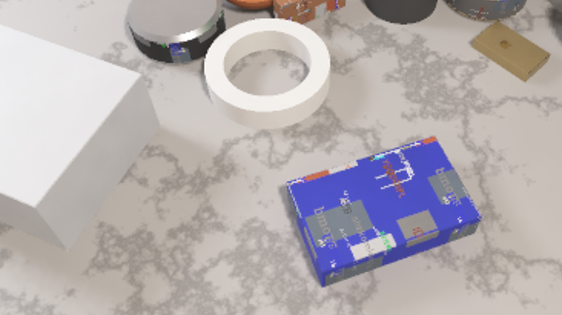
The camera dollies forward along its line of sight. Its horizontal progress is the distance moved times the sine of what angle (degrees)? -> 34
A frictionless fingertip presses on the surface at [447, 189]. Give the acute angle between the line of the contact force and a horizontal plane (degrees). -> 90
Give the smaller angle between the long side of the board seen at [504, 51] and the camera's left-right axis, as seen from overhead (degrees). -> 48
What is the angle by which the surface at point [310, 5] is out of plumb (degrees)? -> 1
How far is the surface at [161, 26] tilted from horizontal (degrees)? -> 1
